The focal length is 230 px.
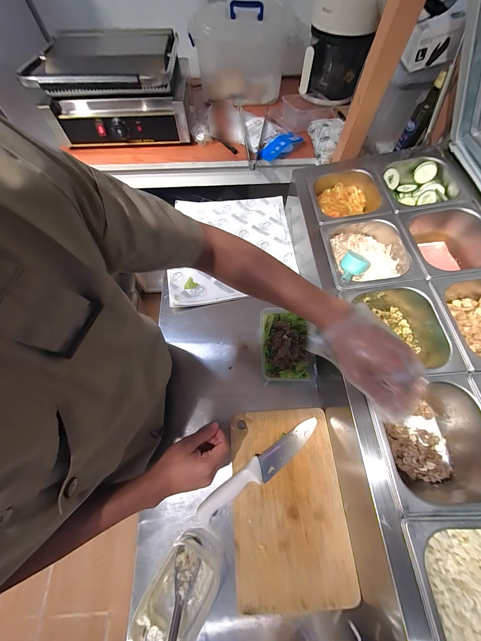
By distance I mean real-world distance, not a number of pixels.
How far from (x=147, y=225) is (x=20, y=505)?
27.9 cm

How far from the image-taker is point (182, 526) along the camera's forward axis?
42.5cm

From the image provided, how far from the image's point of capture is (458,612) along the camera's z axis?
0.28m

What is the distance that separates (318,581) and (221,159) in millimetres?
1068

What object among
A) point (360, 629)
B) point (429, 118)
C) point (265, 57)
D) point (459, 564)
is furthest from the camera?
point (265, 57)

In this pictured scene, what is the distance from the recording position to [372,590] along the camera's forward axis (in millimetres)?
369

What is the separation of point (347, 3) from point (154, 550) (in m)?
1.45

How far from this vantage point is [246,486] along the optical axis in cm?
43.4

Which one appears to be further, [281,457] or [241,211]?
[241,211]

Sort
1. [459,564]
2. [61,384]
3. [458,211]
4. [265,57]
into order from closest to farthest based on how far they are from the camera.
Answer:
[61,384] < [459,564] < [458,211] < [265,57]

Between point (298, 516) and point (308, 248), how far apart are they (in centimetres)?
62.5

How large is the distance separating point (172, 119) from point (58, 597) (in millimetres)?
1963

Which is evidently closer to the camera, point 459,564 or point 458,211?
point 459,564

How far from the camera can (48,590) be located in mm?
1015

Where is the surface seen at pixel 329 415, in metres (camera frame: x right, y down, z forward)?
(0.189, 0.202, 0.491)

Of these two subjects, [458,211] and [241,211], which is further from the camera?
[241,211]

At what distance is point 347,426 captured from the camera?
47.1cm

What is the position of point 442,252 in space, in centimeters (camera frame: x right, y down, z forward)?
(46.5, -15.6, 52.9)

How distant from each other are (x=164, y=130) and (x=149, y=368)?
0.81m

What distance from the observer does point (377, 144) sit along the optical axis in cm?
75.7

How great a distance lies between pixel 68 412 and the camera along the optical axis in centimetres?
22.7

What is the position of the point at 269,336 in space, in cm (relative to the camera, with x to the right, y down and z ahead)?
(6.5, 3.6, 52.2)

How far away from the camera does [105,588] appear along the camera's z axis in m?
1.02
